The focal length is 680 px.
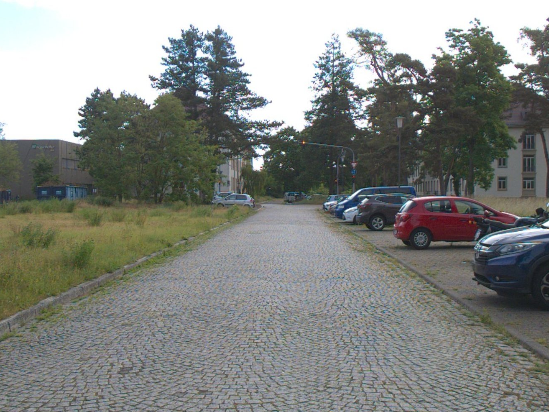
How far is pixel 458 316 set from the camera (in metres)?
9.04

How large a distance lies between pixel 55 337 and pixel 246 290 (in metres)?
3.77

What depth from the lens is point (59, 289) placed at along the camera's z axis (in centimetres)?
1032

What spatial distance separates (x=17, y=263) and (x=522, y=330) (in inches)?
331

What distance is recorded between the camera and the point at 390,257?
55.2 ft

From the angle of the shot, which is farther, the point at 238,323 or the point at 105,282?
the point at 105,282

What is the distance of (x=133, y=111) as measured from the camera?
198 feet

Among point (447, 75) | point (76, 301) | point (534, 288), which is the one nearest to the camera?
point (534, 288)

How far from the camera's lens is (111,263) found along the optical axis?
13.5 meters

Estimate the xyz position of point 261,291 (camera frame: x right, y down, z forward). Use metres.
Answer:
(-0.19, 1.26, 10.43)

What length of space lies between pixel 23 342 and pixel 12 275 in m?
3.07

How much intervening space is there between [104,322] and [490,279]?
5660 mm

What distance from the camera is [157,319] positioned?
27.5 feet

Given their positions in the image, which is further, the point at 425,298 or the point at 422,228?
the point at 422,228

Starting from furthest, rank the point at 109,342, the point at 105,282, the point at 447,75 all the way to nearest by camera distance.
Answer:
the point at 447,75 > the point at 105,282 > the point at 109,342

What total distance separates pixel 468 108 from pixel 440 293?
5392cm

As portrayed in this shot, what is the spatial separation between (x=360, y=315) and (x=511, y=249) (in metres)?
2.83

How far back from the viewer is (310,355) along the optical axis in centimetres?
669

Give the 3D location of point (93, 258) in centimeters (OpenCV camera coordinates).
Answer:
(-353, 97, 1303)

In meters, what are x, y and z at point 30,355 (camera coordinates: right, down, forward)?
(-2.46, 1.44, 6.72)

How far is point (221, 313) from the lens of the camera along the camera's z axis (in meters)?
8.60

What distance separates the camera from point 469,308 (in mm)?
9592
